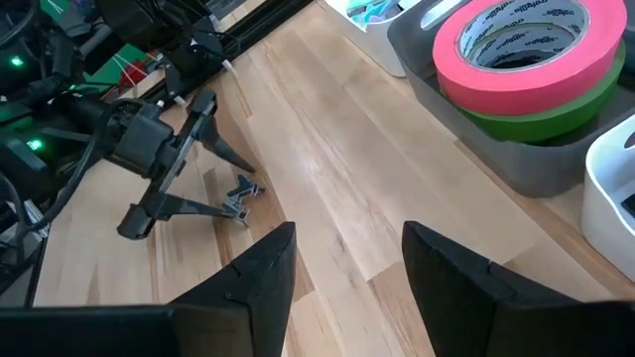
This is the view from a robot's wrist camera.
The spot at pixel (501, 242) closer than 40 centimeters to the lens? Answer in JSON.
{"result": true}
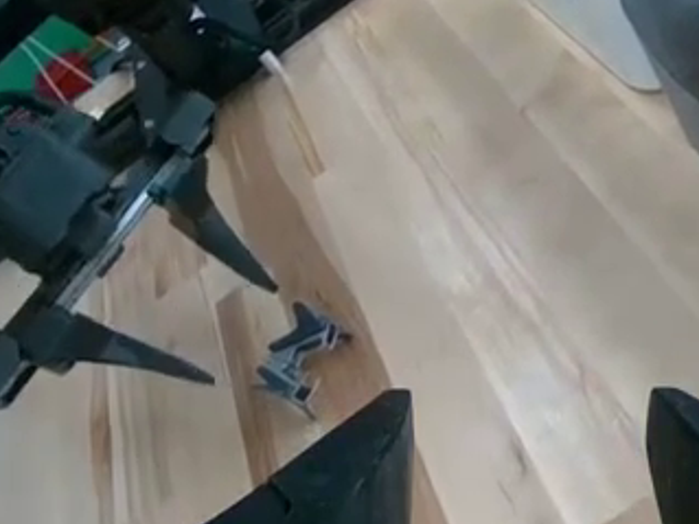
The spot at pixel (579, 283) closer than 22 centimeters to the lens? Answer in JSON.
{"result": false}
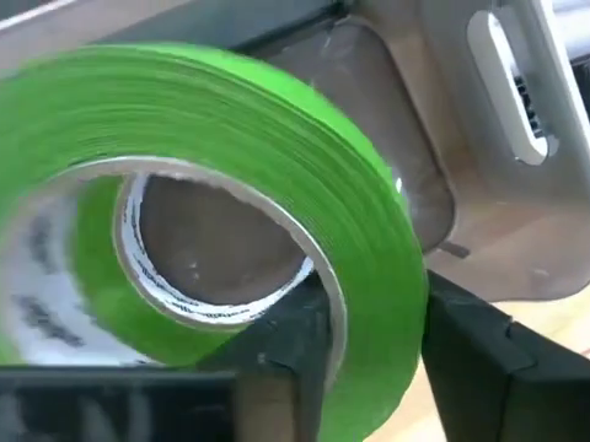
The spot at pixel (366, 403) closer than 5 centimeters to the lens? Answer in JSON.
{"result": false}
